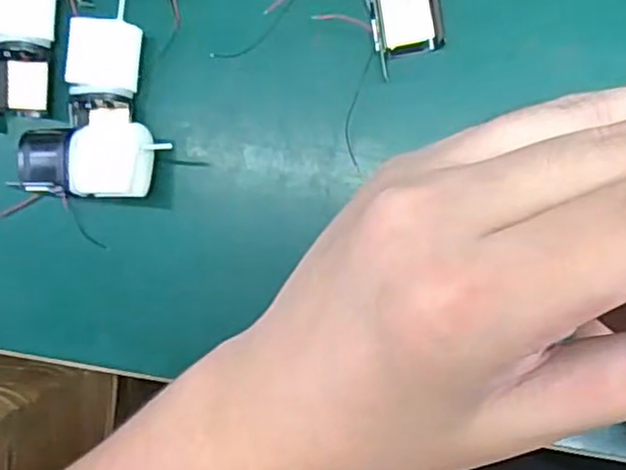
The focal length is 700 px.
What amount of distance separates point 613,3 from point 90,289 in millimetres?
315

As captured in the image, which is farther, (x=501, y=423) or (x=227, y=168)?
(x=227, y=168)

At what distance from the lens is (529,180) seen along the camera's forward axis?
5.92 inches

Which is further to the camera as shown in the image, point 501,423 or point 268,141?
point 268,141

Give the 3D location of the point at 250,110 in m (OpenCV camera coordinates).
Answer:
(-0.034, -0.066, 0.386)

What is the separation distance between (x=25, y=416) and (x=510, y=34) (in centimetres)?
34.5

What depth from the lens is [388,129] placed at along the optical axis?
14.77 inches

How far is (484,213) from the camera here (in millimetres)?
148

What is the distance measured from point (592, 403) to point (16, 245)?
335mm

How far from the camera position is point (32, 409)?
0.413 meters

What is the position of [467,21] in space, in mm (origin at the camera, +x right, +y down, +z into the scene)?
(79, -107, 367)

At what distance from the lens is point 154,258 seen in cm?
39.2

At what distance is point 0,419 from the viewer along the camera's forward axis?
14.90 inches

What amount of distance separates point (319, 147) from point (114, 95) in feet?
0.371

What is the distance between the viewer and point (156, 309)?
1.285 feet

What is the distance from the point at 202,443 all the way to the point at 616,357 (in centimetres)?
11.6

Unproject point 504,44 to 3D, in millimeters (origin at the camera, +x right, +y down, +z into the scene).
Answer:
(98, -96, 367)

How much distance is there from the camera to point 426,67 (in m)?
0.371

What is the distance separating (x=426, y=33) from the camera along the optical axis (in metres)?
0.369

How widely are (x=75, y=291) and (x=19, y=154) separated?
8.2cm
